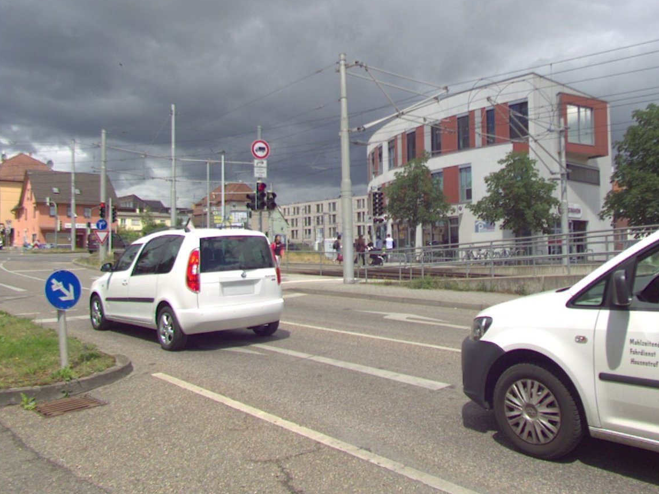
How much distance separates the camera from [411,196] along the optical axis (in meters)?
41.7

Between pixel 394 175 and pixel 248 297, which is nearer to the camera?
pixel 248 297

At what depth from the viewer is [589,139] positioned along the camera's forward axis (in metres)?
42.5

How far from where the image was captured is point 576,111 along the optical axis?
41841 millimetres

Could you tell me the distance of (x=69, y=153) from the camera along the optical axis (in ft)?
186

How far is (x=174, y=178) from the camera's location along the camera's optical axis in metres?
41.3

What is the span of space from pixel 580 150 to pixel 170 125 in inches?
1178

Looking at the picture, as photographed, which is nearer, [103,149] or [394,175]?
[103,149]

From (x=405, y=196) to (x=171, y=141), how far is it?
56.4 ft

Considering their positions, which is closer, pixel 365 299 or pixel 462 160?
pixel 365 299

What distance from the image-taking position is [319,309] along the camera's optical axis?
42.5ft

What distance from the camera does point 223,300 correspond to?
768 cm

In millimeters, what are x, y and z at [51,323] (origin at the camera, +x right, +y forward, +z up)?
(-5485, 11786, -1467)

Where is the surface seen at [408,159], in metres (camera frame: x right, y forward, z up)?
(7.10, 50.70, 7.57)

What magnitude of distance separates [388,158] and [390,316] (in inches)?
1767

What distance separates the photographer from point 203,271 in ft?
25.1

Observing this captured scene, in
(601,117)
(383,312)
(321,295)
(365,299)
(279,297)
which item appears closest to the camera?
(279,297)

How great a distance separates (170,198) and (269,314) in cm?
3481

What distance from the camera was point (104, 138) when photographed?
3177cm

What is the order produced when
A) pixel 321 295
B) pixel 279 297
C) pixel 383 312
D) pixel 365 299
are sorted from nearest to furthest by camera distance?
pixel 279 297 → pixel 383 312 → pixel 365 299 → pixel 321 295

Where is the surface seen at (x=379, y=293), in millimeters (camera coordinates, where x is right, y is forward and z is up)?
(1356, 15355, -1216)

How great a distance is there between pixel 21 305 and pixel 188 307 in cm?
1032

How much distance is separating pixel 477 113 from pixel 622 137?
13.8 meters
